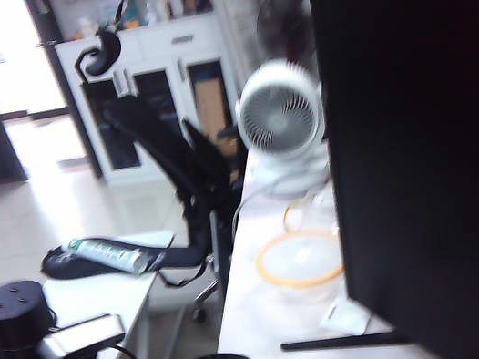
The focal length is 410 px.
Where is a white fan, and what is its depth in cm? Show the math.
Location: (281, 125)
Edges: (274, 60), (288, 194)
Size in the image = √((288 − 274)² + (194 − 60)²) = 135 px
Physical size ≈ 33.9 cm
Distance = focal length × physical size ÷ size in the image = 410 × 33.9 ÷ 135 = 103.0 cm
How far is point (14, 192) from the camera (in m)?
3.627
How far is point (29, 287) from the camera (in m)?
0.457
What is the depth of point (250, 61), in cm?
305.3
